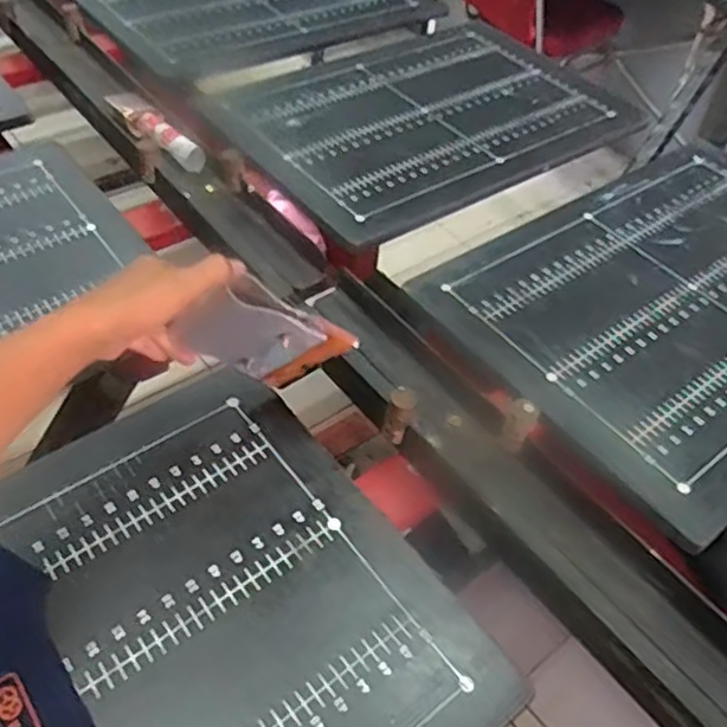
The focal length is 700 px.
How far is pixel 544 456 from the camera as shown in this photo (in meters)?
0.650

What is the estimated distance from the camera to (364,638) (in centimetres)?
52.5

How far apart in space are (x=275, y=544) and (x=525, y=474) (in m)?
0.232

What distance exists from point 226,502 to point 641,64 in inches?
83.13

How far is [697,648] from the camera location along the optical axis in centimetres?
53.4

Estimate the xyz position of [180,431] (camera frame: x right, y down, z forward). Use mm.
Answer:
(-166, 62, 638)

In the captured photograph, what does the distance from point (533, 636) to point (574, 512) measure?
2.729 feet

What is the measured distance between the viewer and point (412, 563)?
1.875 feet

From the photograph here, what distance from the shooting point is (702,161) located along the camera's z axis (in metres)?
0.973

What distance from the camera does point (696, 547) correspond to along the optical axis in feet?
1.977

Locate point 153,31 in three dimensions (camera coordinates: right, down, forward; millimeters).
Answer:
(-350, -553, 1170)

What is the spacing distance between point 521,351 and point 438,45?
0.659 metres

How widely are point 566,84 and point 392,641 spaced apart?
93.9cm

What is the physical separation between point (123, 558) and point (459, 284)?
17.53 inches

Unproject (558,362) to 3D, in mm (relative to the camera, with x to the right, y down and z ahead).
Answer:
(200, -1, 724)

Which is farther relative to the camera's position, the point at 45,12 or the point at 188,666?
the point at 45,12

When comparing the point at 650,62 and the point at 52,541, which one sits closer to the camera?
the point at 52,541

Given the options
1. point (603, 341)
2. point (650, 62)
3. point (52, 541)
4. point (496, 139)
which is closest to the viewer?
point (52, 541)

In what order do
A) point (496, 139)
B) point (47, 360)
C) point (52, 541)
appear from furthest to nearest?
point (496, 139) > point (52, 541) > point (47, 360)

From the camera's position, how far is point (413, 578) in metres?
0.562

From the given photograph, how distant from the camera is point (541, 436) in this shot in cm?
66.6

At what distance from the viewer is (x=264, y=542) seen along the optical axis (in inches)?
22.42

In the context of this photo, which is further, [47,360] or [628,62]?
[628,62]
